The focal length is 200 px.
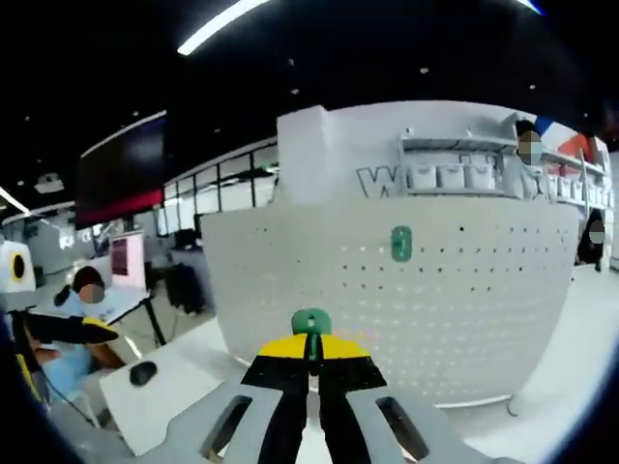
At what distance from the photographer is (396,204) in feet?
0.763

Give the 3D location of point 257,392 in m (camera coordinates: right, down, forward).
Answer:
(-0.019, 0.051, 0.053)

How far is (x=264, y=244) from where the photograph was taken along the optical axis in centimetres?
32.9

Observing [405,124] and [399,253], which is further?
[405,124]

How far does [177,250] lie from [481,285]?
3.052m

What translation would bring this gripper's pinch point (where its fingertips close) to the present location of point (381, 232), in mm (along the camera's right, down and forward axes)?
(74, -64, 118)

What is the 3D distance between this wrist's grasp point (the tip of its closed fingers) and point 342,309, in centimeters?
17.0

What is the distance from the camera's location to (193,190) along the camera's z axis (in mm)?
4618

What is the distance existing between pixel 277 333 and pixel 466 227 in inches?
13.98

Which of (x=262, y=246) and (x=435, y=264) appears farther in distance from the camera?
(x=262, y=246)

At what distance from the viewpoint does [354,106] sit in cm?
246.0

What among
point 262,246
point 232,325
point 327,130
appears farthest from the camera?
point 327,130

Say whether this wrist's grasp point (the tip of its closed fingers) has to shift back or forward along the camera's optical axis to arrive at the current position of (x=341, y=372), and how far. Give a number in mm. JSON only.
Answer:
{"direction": "back", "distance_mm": 60}

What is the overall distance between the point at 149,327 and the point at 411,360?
285.8cm

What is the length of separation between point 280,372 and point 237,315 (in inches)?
15.01

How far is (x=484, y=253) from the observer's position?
190 mm

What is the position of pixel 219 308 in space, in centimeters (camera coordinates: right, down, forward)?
(-22.2, 16.3, 42.8)

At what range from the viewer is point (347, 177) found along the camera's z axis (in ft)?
8.903

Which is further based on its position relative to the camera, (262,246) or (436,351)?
(262,246)

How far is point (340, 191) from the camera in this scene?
2786 millimetres

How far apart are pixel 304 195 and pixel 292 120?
118.1 centimetres

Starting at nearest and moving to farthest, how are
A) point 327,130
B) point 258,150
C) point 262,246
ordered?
point 262,246
point 327,130
point 258,150

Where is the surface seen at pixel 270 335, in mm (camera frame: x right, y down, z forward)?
(-85, 189, 366)

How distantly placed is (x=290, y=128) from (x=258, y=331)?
2.952 meters

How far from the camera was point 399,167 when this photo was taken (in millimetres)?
2386

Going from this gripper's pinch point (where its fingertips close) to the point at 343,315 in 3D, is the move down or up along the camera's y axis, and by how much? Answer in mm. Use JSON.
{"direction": "down", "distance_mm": 58}

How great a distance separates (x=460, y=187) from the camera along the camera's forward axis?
1630mm
